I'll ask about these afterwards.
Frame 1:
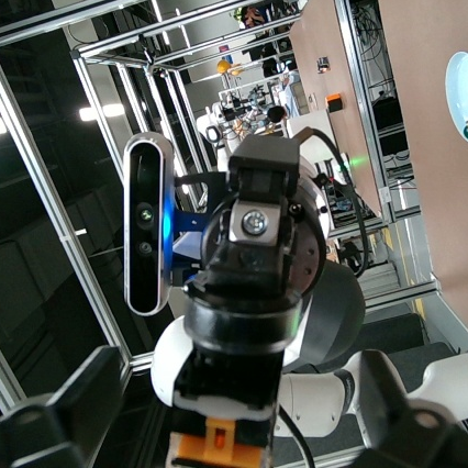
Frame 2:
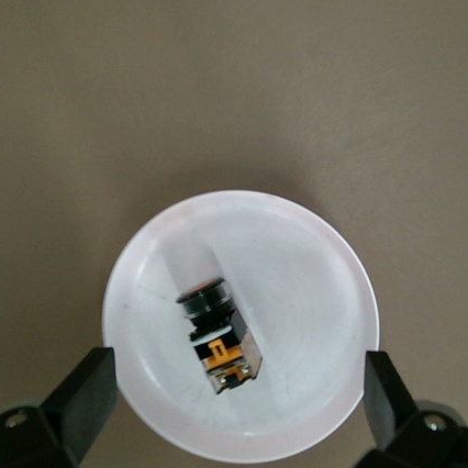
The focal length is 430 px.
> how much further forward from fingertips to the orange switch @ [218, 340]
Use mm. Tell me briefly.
Still 93 mm.
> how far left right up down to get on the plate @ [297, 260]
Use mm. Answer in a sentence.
Adjust 29 mm to the right and 9 mm up.
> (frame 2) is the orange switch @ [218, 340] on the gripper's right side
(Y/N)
N.
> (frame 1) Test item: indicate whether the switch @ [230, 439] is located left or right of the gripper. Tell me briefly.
Left, no doubt.
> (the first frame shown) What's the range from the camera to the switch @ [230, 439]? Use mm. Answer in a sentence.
That's 250 mm.
